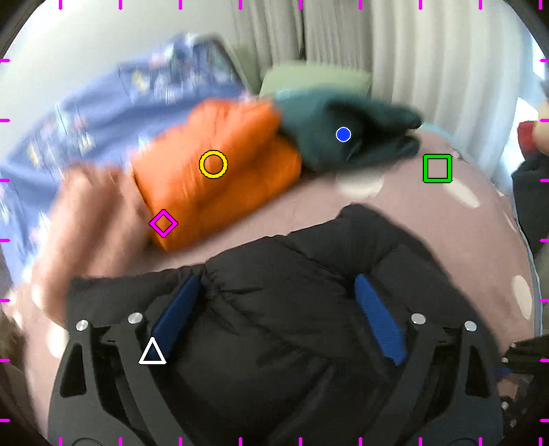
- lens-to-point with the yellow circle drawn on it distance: 21.9 cm.
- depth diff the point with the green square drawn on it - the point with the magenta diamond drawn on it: 7.1 cm.
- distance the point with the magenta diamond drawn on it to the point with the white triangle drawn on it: 16.9 cm.
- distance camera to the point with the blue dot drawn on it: 23.1 cm.
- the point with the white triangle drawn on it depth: 5.7 cm.
